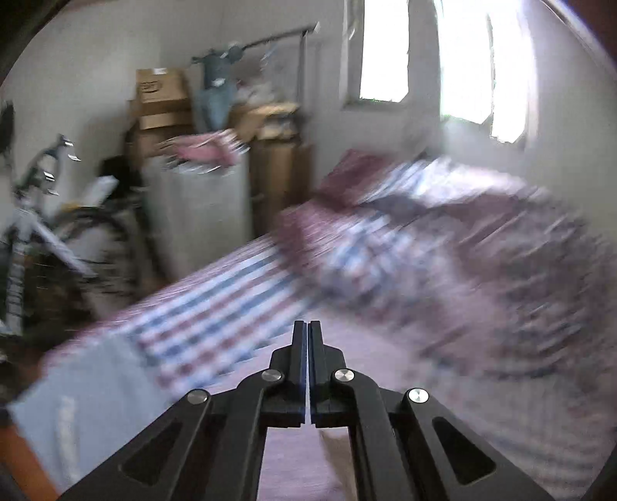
Compare the depth of the spot at (x=322, y=286) and the cardboard box seen at (x=162, y=91). Which is farther?
The cardboard box seen at (x=162, y=91)
Where along the depth axis is the spot at (x=466, y=138), counting from the camera? Use millimeters.
754mm
What's the difference between how far the spot at (x=130, y=217) is and how far the spot at (x=412, y=161) is from the camera? Use millimeters.
226mm
What's the camera's distance to the spot at (x=263, y=345)? Use millimeters.
427mm
How far from the camera would you say the spot at (x=441, y=390) is? Use millimeters.
339mm
In this photo, does the spot at (x=178, y=219) lie less than 500mm from the point the shot was taken from?
No
